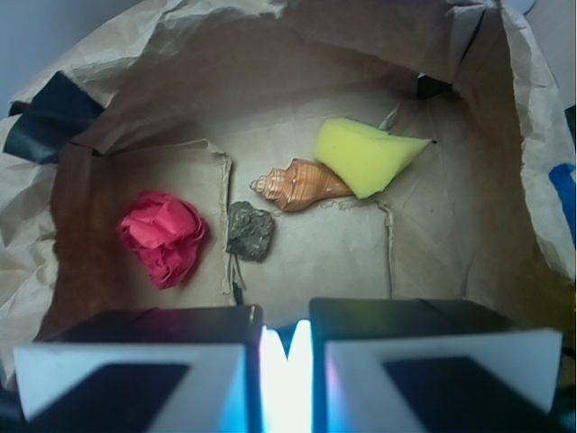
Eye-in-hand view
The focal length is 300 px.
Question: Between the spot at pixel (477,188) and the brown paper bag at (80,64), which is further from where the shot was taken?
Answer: spot at pixel (477,188)

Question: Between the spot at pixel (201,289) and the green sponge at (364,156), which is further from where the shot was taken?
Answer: spot at pixel (201,289)

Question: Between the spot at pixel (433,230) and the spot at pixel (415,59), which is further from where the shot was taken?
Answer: spot at pixel (433,230)

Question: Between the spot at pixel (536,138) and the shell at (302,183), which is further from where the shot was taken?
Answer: shell at (302,183)

